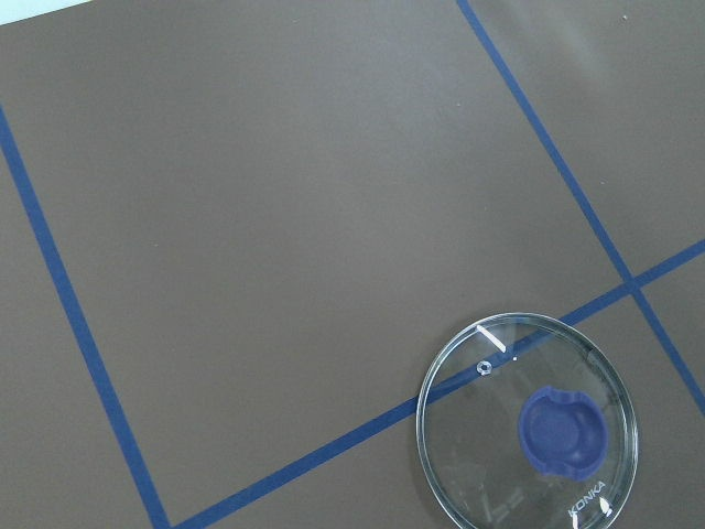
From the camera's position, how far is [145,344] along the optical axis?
14.08 inches

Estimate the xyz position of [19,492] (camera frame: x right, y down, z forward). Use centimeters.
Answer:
(-21.2, 14.4, 32.3)

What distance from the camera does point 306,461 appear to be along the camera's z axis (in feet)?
1.167

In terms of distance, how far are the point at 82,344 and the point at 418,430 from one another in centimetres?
24.3

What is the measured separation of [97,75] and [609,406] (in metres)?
0.480

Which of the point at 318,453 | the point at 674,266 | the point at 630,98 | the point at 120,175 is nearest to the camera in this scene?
the point at 318,453

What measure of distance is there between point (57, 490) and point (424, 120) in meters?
0.385

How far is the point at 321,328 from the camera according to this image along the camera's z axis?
1.247 feet

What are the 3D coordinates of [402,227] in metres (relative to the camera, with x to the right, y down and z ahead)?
(0.040, -0.031, 0.411)

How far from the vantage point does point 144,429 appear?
344mm

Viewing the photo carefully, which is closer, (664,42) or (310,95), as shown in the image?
(310,95)

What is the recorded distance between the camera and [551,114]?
46.2 centimetres

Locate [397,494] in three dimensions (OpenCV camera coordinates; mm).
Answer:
(31, 160, 360)

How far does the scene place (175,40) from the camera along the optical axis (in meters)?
0.420

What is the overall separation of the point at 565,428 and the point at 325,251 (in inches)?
8.26

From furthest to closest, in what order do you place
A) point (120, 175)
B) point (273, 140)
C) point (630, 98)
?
point (630, 98)
point (273, 140)
point (120, 175)

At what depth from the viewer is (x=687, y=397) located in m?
0.414

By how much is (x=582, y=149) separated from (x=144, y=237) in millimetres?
377

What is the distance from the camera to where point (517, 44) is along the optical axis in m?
0.475

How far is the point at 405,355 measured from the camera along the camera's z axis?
1.265ft

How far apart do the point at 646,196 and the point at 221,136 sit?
14.63 inches

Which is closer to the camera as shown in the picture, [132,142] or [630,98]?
[132,142]
